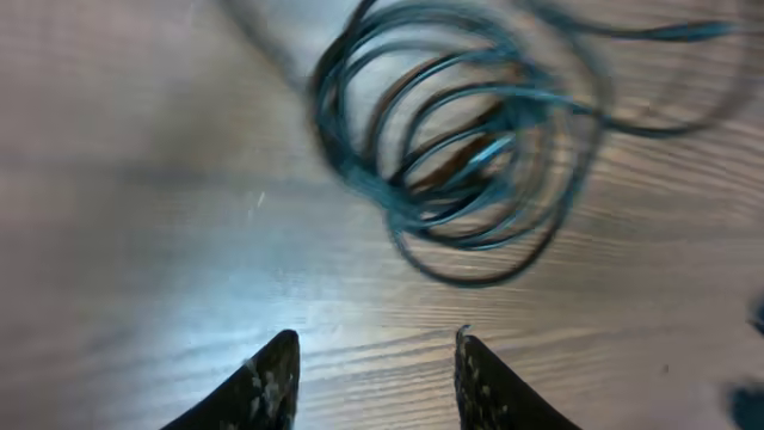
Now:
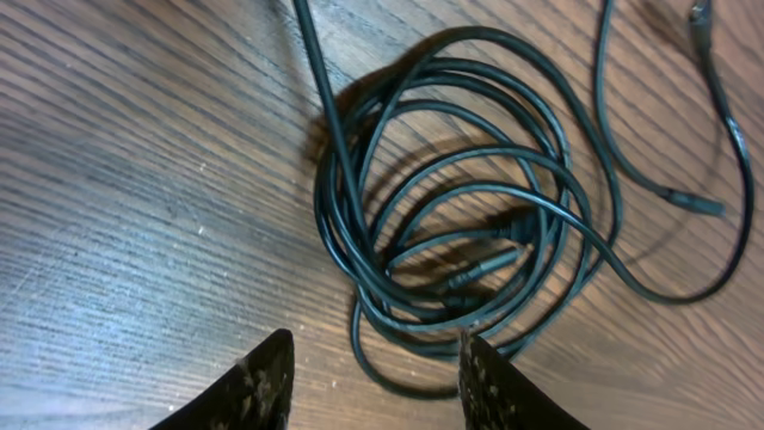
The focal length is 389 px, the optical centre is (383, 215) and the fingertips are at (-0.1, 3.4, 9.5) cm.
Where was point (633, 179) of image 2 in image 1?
[611, 35]
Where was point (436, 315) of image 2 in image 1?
[450, 208]
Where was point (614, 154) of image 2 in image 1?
[574, 21]
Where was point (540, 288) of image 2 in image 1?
[548, 163]
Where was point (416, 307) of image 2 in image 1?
[428, 205]
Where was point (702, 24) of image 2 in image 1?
out of view
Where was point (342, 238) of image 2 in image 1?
[355, 173]
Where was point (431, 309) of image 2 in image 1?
[443, 204]
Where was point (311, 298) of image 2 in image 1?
[356, 226]
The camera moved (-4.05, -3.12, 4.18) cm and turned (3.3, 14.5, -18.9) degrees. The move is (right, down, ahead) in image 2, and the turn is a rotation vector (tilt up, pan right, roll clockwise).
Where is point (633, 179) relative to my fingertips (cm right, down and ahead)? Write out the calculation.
Match in image 1: (611, 35)
Lens distortion: small
Without the rotation = (611, 35) rotated by (-3.3, -14.5, 18.9) degrees = (527, 137)
Shift in x = 527 - 633 = -106 px
Pixels from centre = 527 - 383 = 144 px
Depth = (focal length × move right - pixels from centre × move ahead) / shift = (389 × (-4.05) - 144 × 4.18) / (-106) = (-1575.45 - 601.92) / (-106) = -2177.37 / (-106) = 20.5 cm
Right of the camera ≈ 13.3 cm
Down from the camera ≈ -1.9 cm
From the fingertips = (right, down, depth) - fingertips = (13.3, -1.9, 20.5) - (-0.1, 3.4, 9.5) = (13.4, -5.3, 11.0) cm
If I closed now, would that point be between the fingertips? no
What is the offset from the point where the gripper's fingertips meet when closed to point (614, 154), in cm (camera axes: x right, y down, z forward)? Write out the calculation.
Match in image 1: (574, 21)
Lens distortion: small
Without the rotation = (574, 21) rotated by (-3.3, -14.5, 18.9) degrees = (503, 113)
Shift in x = 503 - 614 = -111 px
Pixels from centre = 503 - 383 = 120 px
Depth = (focal length × move right - pixels from centre × move ahead) / shift = (389 × (-4.05) - 120 × 4.18) / (-111) = (-1575.45 - 501.6) / (-111) = -2077.05 / (-111) = 18.7 cm
Right of the camera = (x - centre x) × depth / focal length = (614 - 383) × 18.7 / 389 = 11.1 cm
Down from the camera = (y - centre y) × depth / focal length = (154 - 215) × 18.7 / 389 = -2.9 cm
From the fingertips = (right, down, depth) - fingertips = (11.1, -2.9, 18.7) - (-0.1, 3.4, 9.5) = (11.2, -6.3, 9.2) cm
If I closed now, would that point be between the fingertips? no
